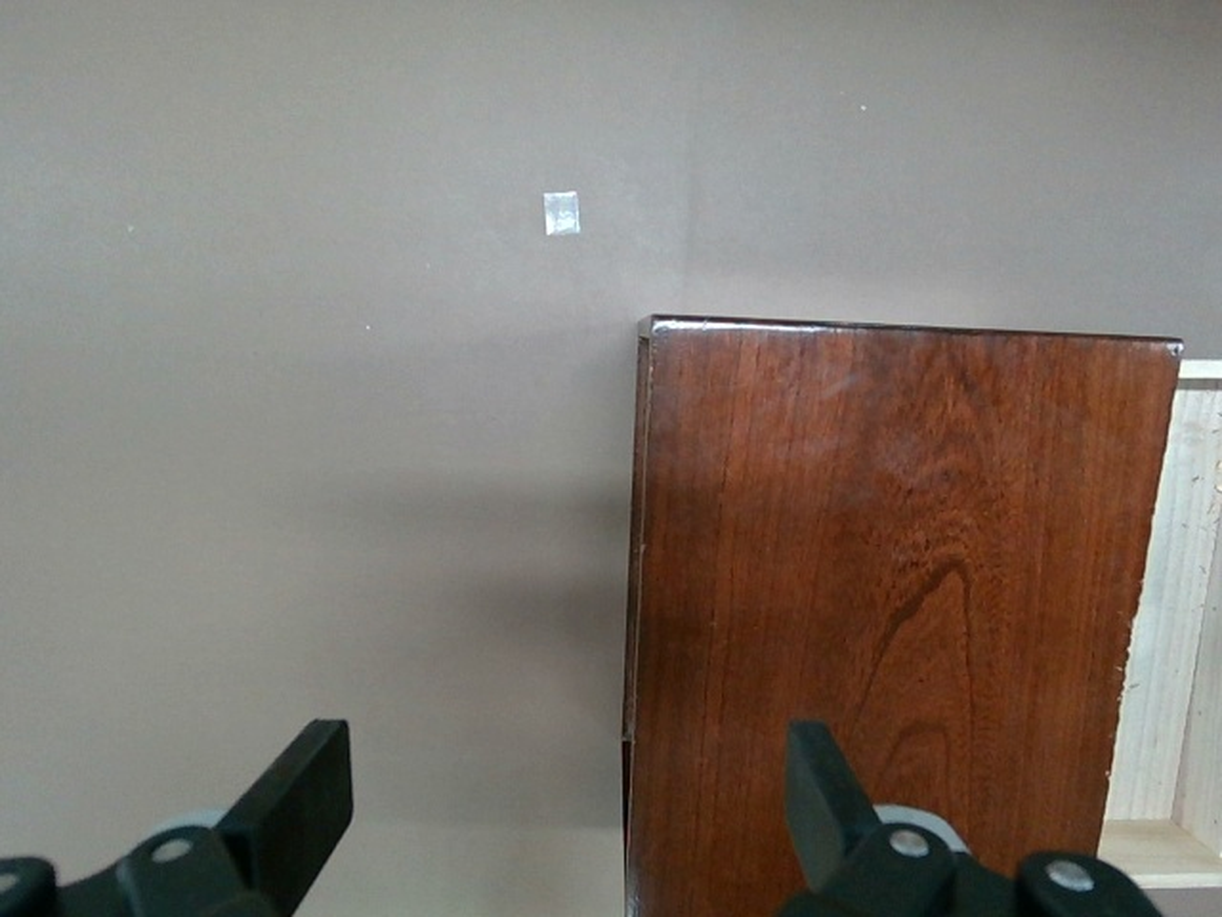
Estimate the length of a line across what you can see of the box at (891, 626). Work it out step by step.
Actual size ≈ 25.6 cm
Endpoints: (629, 615), (1129, 637)
Size in the image = √((1129 − 629)² + (637 − 615)²) = 500 px
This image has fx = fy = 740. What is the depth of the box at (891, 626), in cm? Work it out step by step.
Depth = focal length × actual size / size in the image = 740 × 25.6 / 500 = 37.9 cm
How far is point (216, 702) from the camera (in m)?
0.596
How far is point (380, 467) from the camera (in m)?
0.566
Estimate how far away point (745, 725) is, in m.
0.380
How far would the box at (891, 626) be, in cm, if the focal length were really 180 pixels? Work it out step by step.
Depth = focal length × actual size / size in the image = 180 × 25.6 / 500 = 9.2 cm
